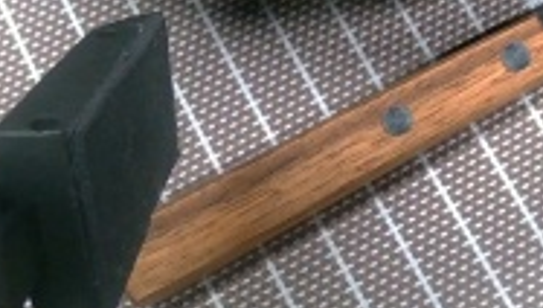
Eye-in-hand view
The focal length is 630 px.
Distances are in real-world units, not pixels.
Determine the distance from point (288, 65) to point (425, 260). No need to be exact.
7 centimetres.
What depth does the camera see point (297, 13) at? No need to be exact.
18 centimetres.
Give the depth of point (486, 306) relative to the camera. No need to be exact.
16 centimetres.
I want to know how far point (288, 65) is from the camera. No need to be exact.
18 centimetres.
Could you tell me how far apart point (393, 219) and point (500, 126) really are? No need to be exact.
4 centimetres.
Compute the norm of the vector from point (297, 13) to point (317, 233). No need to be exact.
6 centimetres.
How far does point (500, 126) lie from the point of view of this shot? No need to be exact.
17 centimetres.
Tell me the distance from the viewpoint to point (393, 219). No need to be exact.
17 centimetres.
